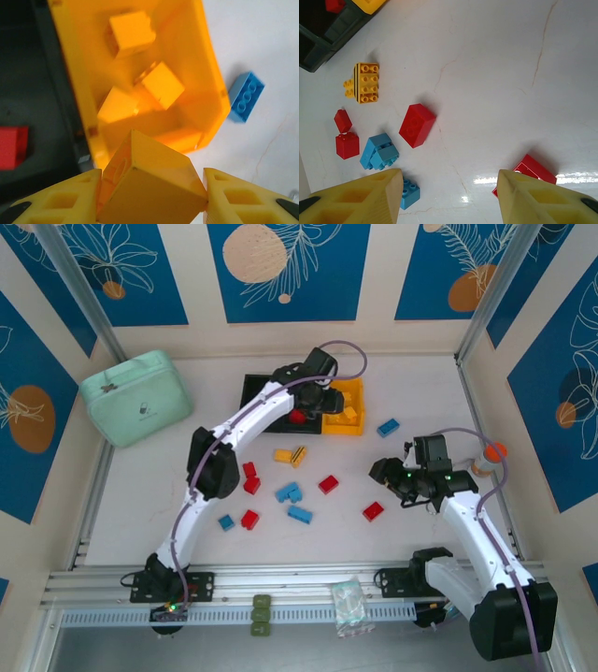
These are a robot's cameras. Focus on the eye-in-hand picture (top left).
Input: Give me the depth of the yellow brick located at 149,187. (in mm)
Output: 69mm
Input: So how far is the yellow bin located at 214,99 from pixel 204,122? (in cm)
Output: 2.8cm
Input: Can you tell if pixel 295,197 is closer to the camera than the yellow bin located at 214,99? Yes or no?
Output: No
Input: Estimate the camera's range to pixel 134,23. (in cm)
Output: 18.4cm
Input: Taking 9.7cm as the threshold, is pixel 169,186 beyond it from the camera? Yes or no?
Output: No
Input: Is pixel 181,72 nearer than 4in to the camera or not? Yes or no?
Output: No
